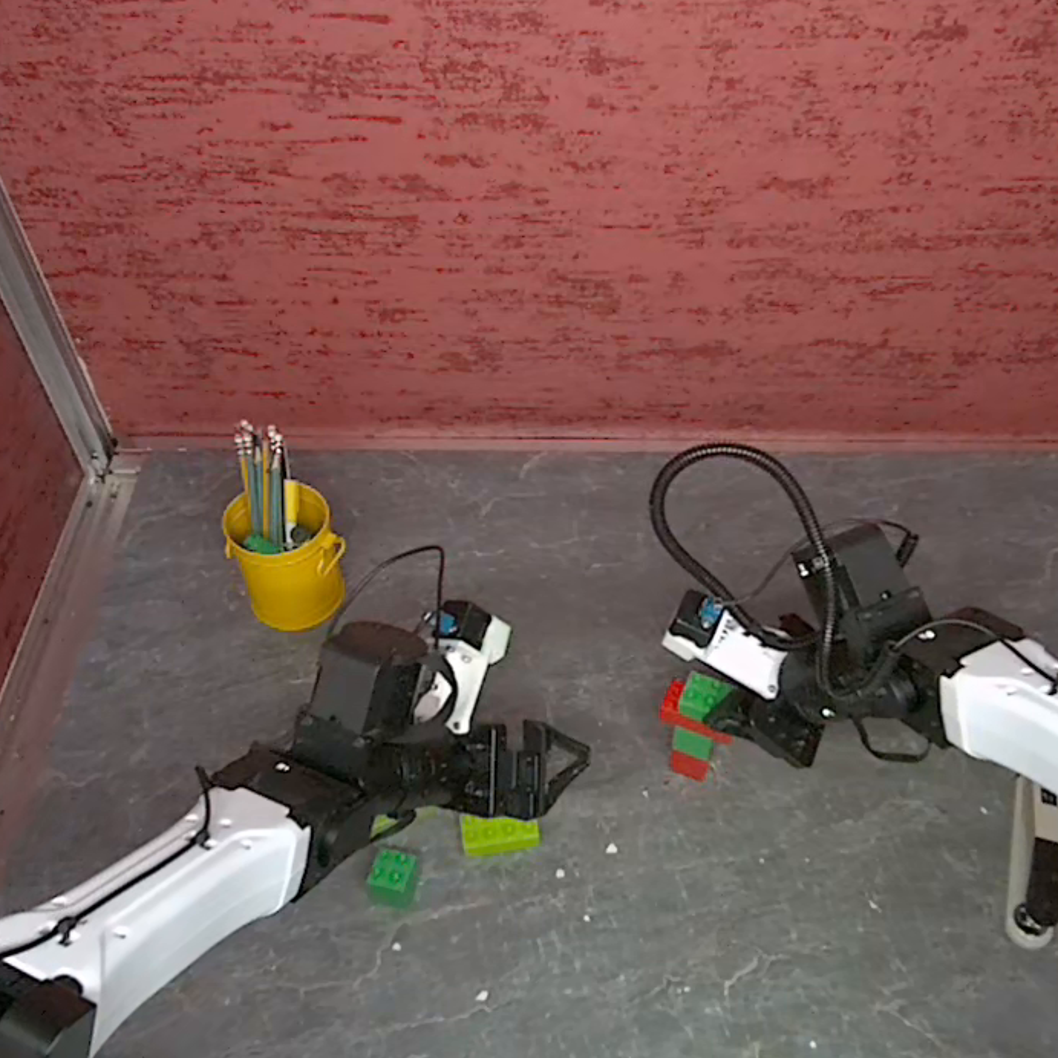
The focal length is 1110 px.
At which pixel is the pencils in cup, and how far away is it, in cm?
(265, 484), 100.8 cm
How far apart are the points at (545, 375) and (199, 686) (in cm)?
46.8
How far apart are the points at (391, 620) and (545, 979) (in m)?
0.381
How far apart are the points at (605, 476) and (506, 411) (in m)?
0.136
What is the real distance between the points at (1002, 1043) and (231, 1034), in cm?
58.7
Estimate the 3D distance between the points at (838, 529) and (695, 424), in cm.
20.1
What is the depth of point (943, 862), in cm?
93.5
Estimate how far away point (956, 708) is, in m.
0.636
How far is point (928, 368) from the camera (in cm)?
116.9
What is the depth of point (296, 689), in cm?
103.9
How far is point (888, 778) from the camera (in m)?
0.983
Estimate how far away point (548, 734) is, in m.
0.774
